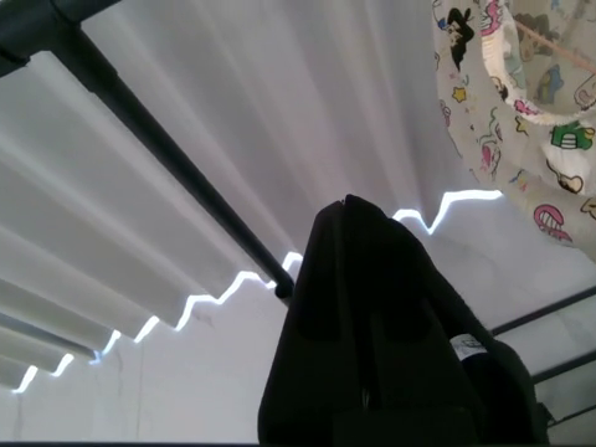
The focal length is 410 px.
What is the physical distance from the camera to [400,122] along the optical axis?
1250 mm

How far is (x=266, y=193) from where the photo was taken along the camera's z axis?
1369 millimetres

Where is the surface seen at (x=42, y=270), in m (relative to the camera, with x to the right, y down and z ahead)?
(-0.758, 0.139, 1.224)

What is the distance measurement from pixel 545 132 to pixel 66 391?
1730 millimetres

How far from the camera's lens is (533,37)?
38.1 cm

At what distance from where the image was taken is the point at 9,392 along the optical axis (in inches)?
63.23

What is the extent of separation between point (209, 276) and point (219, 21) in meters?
0.933

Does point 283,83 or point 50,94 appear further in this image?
point 283,83

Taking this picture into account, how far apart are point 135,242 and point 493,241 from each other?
1.142 meters

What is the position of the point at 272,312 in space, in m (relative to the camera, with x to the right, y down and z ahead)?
(-0.084, 0.307, 1.398)

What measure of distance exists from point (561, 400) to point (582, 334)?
0.184m

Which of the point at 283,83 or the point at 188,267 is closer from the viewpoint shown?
the point at 283,83

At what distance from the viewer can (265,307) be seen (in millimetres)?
1418

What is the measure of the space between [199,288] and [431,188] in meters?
0.943

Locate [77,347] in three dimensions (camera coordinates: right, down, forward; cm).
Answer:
(-81.2, 45.8, 151.3)

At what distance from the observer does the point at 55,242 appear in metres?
1.186

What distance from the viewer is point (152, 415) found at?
1346 millimetres

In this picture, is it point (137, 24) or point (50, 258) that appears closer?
point (137, 24)

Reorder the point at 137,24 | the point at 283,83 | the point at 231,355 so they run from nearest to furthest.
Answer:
the point at 137,24
the point at 283,83
the point at 231,355

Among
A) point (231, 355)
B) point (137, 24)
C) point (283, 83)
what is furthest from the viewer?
point (231, 355)

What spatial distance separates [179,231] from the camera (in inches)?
52.41

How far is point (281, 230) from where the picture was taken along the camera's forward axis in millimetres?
1517

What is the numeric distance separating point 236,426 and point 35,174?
89.8 centimetres
